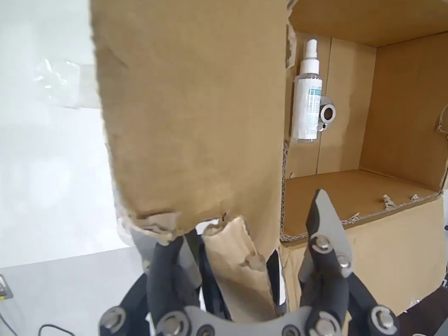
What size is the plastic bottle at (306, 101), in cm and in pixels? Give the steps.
Actual size ≈ 14.0 cm
Edges: (304, 142), (310, 39)
Size in pixels = √((310 − 304)² + (142 − 39)²) = 103 px
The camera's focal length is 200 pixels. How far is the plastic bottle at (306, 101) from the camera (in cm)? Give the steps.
Depth = focal length × actual size ÷ size in pixels = 200 × 14.0 ÷ 103 = 27.2 cm
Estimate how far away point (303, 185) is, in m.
0.322
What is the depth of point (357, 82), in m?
0.351
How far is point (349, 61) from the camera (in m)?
0.329
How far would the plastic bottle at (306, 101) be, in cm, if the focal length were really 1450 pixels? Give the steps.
Depth = focal length × actual size ÷ size in pixels = 1450 × 14.0 ÷ 103 = 197.1 cm
